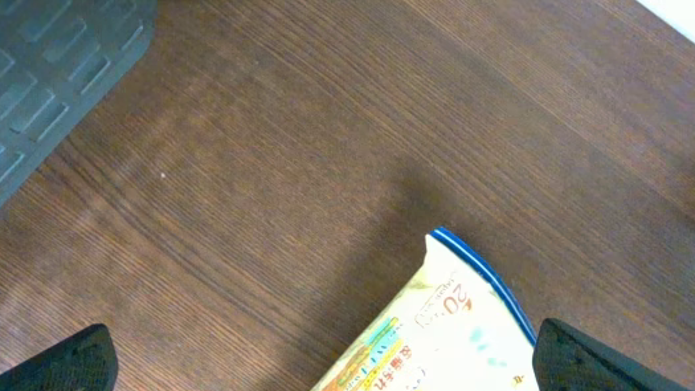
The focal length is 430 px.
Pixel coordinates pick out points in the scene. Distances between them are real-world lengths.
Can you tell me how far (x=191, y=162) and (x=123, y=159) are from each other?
0.045 meters

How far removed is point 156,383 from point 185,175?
0.448ft

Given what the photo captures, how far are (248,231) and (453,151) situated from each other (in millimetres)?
166

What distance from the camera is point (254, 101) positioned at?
12.32 inches

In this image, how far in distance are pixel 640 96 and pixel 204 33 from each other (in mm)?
365

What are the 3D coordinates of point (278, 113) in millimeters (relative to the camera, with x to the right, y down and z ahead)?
(-51, -60, 315)

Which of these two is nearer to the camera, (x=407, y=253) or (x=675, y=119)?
(x=407, y=253)

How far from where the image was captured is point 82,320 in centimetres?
26.6

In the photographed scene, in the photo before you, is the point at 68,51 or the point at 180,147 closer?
the point at 68,51

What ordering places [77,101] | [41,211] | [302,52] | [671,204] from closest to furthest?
1. [77,101]
2. [41,211]
3. [302,52]
4. [671,204]

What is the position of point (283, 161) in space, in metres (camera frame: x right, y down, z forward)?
(-0.046, -0.025, 0.309)

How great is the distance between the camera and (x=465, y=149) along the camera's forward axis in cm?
33.7

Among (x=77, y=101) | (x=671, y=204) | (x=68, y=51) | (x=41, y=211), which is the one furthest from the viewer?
(x=671, y=204)

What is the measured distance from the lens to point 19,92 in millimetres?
193

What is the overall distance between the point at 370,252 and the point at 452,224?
0.066 meters

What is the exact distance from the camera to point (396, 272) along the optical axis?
310 mm

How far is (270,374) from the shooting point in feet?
0.925

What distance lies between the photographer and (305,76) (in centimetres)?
32.3

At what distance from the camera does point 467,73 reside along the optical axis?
350 millimetres

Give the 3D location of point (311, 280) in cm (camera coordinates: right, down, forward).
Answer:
(-2.5, 5.9, 29.8)

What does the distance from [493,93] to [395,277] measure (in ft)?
0.553

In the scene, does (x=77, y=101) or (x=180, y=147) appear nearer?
(x=77, y=101)

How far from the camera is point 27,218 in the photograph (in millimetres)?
270
